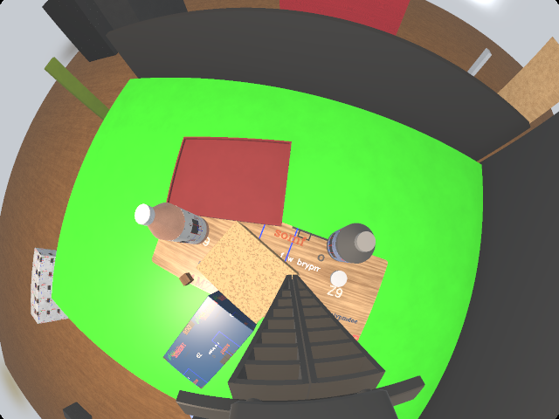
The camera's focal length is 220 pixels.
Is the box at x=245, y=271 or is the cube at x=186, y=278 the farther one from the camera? cube
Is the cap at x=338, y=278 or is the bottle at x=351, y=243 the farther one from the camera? cap
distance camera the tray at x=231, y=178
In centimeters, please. 48.2
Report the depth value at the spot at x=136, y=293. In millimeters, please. 438
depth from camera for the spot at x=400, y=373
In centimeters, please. 36.9
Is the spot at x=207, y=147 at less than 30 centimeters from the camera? no
